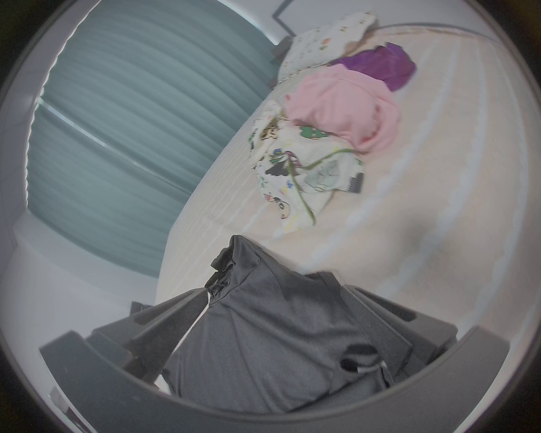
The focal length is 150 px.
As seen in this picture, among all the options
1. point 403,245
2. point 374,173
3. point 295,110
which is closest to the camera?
point 403,245

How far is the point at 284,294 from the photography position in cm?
16.5

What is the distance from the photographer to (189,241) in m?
0.567

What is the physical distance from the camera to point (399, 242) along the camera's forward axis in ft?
0.366

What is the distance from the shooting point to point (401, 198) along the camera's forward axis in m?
0.123

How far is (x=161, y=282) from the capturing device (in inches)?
28.47

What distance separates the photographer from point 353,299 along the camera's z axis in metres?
0.071

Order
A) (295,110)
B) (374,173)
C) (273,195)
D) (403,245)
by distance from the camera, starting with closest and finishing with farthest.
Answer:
(403,245) → (374,173) → (295,110) → (273,195)

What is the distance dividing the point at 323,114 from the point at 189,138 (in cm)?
140.3

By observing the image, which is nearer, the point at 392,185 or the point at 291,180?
the point at 392,185

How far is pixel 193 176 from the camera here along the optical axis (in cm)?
135.1

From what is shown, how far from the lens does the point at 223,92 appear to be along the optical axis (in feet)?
3.351

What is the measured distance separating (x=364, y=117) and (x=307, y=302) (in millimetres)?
224

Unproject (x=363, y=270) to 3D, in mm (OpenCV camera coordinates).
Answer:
(92, 54, 126)

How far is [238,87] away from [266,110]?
1249mm

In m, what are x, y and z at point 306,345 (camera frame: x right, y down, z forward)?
(0.037, 0.132, 0.118)

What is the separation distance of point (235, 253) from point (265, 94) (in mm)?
1540

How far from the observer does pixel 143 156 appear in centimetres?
104.1

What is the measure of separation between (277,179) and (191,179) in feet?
4.741

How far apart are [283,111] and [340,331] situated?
0.992ft

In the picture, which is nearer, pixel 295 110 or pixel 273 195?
pixel 295 110

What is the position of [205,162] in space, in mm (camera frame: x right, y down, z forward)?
(-642, -533, 1325)

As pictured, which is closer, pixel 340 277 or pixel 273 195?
pixel 340 277
